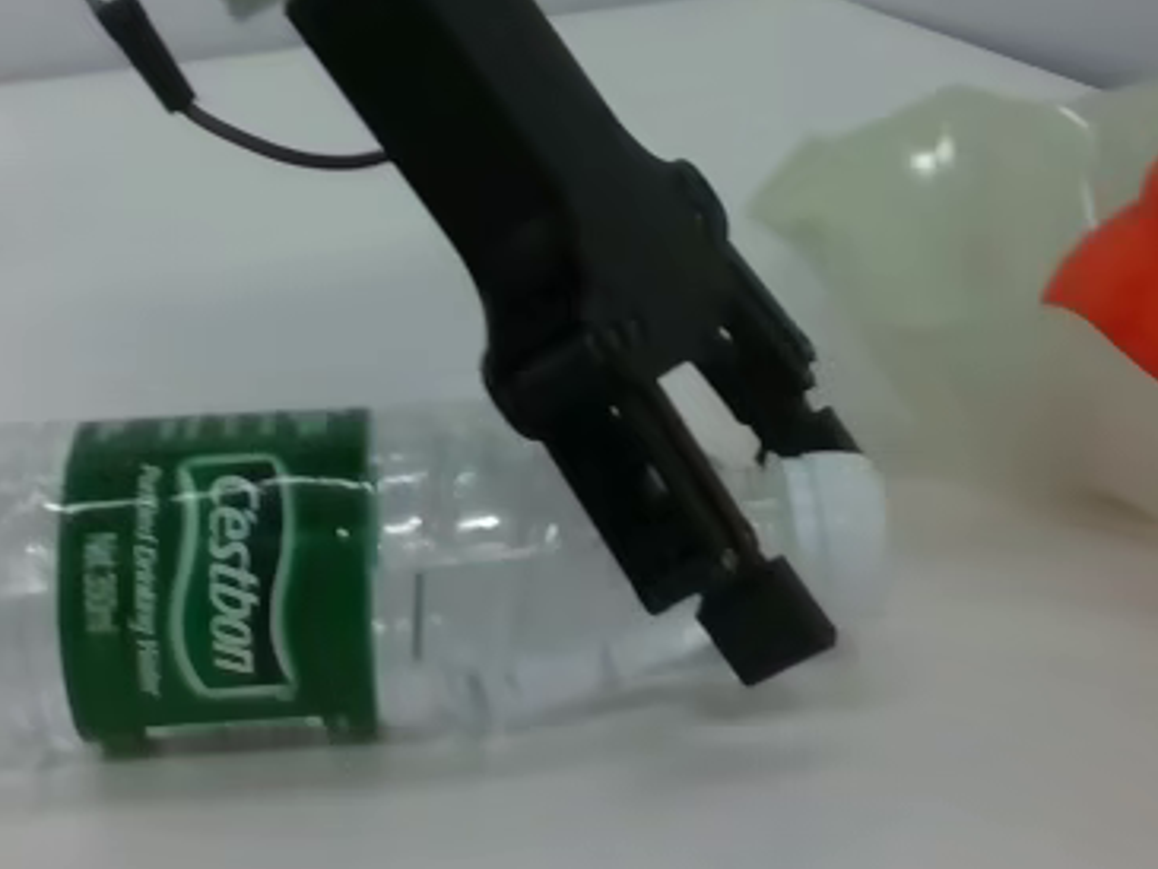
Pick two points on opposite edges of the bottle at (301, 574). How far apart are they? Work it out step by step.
Physical span ≈ 5.6 cm
Edges: (291, 418), (313, 731)
Apparent span = √((313 − 291)² + (731 − 418)²) = 314 px
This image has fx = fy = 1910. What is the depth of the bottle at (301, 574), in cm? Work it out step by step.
Depth = focal length × physical span / apparent span = 1910 × 5.6 / 314 = 34.1 cm
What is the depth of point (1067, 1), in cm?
80.3
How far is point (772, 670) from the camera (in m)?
0.315
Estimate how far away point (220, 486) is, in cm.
33.3
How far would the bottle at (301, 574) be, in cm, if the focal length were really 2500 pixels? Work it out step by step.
Depth = focal length × physical span / apparent span = 2500 × 5.6 / 314 = 44.6 cm
